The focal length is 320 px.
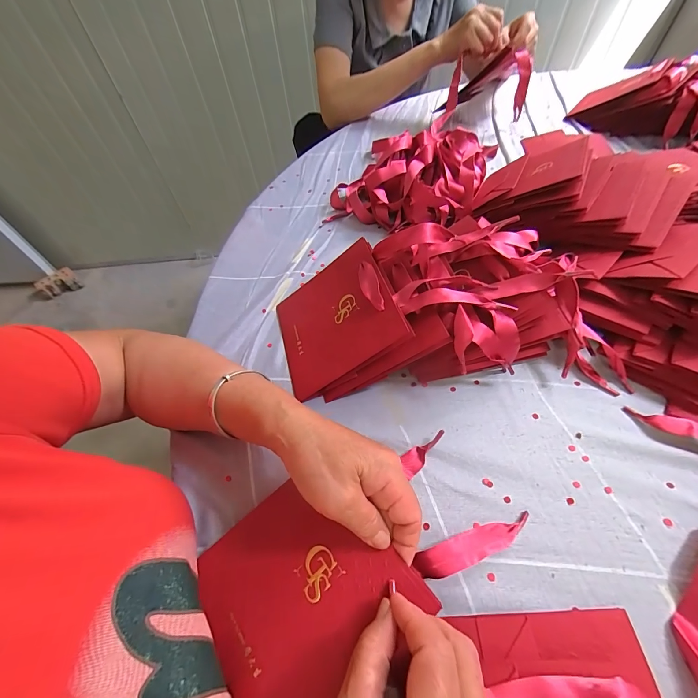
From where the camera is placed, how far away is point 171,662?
181 mm

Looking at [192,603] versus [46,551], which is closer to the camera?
[46,551]

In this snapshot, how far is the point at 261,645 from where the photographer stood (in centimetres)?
21.7

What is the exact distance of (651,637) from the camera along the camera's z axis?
0.730 feet

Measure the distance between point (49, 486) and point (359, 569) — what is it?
0.197m

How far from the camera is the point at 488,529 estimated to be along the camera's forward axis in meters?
0.252

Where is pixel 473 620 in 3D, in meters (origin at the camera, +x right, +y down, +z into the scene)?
(0.088, 0.191, 0.227)

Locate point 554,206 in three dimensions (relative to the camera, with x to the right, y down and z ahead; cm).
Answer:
(25.4, -17.6, 39.9)

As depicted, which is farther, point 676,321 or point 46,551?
point 676,321

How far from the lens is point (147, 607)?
188 millimetres

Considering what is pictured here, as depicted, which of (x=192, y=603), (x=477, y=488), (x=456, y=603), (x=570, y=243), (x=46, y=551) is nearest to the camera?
(x=46, y=551)

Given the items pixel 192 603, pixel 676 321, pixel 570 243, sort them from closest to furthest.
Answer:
pixel 192 603
pixel 676 321
pixel 570 243

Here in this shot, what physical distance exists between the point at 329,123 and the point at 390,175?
0.562 m

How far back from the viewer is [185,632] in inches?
7.67

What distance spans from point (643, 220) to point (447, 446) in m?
0.343

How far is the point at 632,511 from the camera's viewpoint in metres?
0.264

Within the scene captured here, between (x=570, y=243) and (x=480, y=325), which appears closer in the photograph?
(x=480, y=325)

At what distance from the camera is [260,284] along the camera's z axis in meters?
0.433

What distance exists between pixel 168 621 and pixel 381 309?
0.267 metres

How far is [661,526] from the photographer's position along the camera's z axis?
25.8cm

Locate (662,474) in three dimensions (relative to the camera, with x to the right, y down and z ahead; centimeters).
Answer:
(27.0, 10.8, 27.8)

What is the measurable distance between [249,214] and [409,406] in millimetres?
407

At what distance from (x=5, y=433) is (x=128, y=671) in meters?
0.147
